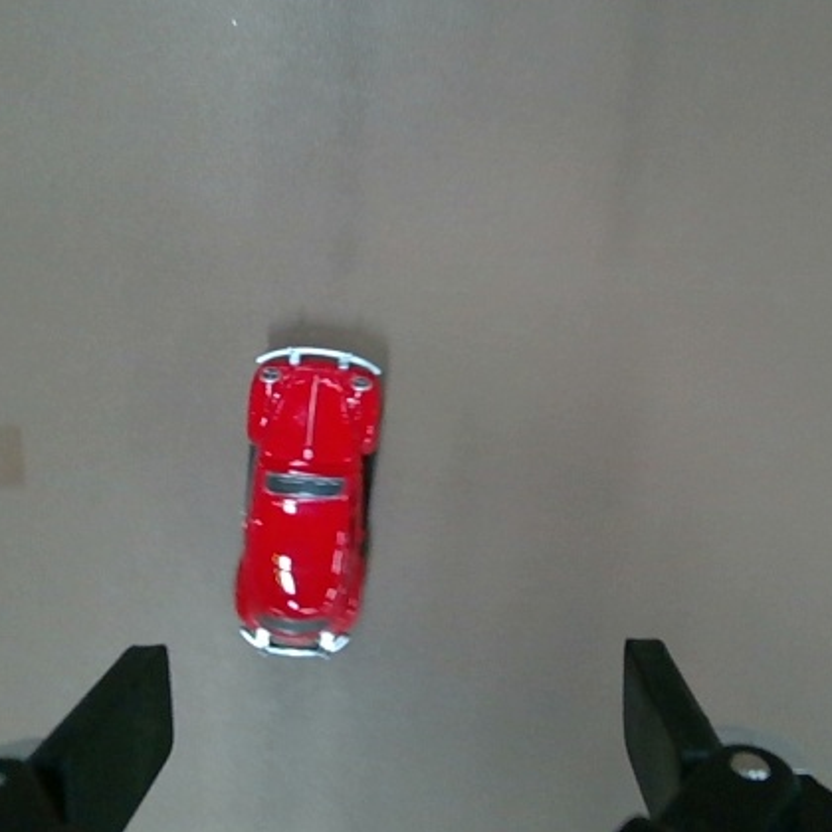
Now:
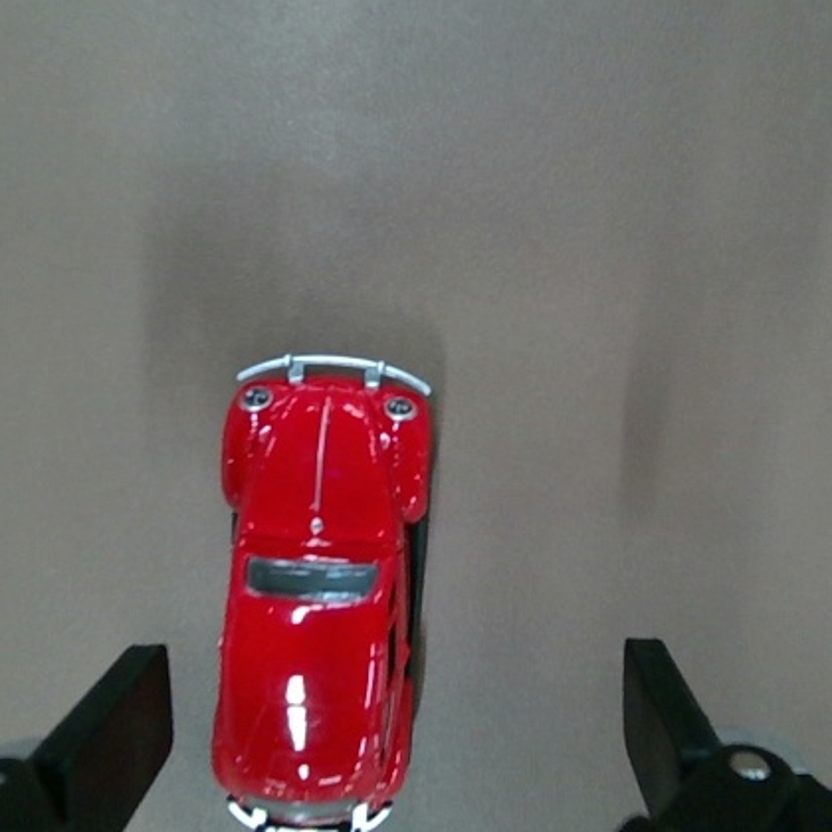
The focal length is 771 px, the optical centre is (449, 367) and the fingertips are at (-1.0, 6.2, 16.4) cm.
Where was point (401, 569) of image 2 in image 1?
[359, 483]
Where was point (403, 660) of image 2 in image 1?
[359, 539]
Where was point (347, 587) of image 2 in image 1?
[326, 491]
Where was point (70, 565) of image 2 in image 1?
[139, 479]
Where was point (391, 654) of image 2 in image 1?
[351, 534]
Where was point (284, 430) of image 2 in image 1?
[288, 395]
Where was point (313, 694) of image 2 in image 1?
[306, 554]
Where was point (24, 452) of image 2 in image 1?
[109, 404]
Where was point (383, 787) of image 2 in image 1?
[342, 621]
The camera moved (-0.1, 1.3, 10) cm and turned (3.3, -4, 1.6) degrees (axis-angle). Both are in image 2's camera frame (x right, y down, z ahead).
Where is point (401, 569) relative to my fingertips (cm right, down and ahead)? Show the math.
Match in image 1: (359, 483)
Lens distortion: small
With the camera's turn undone = (359, 483) rotated by (-3.3, 4, -1.6) degrees = (416, 530)
Shift in y = 530 - 569 = -39 px
Pixels from centre = 530 - 367 = 163 px
Depth = (focal length * move down - pixels from centre * move ahead) / shift = (771 * 1.3 - 163 * 10) / (-39) = (1002.3 - 1630) / (-39) = -627.7 / (-39) = 16.1 cm
Right of the camera = (x - centre x) * depth / focal length = (401 - 449) * 16.1 / 771 = -1.0 cm
Down from the camera = (y - centre y) * depth / focal length = (569 - 367) * 16.1 / 771 = 4.2 cm
From the fingertips = (right, down, depth) - fingertips = (-1.0, 4.2, 16.1) - (-1.0, 6.2, 16.4) = (0.0, -2.0, -0.3) cm
Is that point where the fingertips would close? no
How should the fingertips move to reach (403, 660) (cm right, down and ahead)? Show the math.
Match in image 1: (359, 539)
Lens distortion: small
With the camera's turn undone = (359, 539) rotated by (-3.3, 4, -1.6) degrees = (418, 587)
Shift in y = 587 - 660 = -73 px
Pixels from centre = 587 - 367 = 220 px
Depth = (focal length * move down - pixels from centre * move ahead) / shift = (771 * 1.3 - 220 * 10) / (-73) = (1002.3 - 2200) / (-73) = -1197.7 / (-73) = 16.4 cm
Right of the camera = (x - centre x) * depth / focal length = (403 - 449) * 16.4 / 771 = -1.0 cm
Down from the camera = (y - centre y) * depth / focal length = (660 - 367) * 16.4 / 771 = 6.2 cm
From the fingertips = (right, down, depth) - fingertips = (-1.0, 6.2, 16.4) - (-1.0, 6.2, 16.4) = (0.0, 0.0, 0.0) cm
Is that point where the fingertips would close? yes
